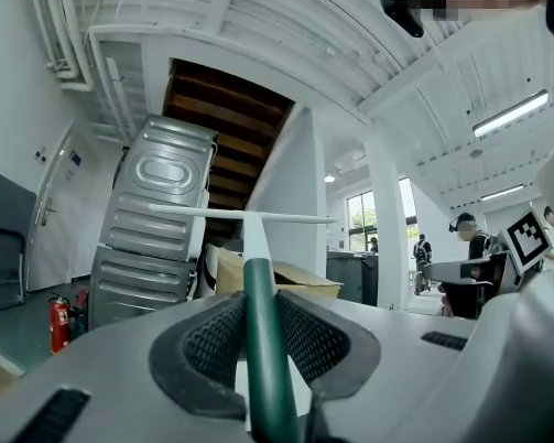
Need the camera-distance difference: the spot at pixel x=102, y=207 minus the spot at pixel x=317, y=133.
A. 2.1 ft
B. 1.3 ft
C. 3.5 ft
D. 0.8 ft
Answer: D. 0.8 ft
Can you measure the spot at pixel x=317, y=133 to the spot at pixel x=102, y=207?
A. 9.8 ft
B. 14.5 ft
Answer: A. 9.8 ft
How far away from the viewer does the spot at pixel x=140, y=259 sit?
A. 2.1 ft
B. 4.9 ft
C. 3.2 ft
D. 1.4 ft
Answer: A. 2.1 ft
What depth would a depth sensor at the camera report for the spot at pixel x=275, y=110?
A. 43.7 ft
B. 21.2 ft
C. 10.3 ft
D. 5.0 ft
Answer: D. 5.0 ft
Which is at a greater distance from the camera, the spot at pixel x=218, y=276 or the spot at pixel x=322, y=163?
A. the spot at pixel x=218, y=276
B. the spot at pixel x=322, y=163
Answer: B. the spot at pixel x=322, y=163
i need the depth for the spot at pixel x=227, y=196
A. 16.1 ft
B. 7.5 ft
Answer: B. 7.5 ft
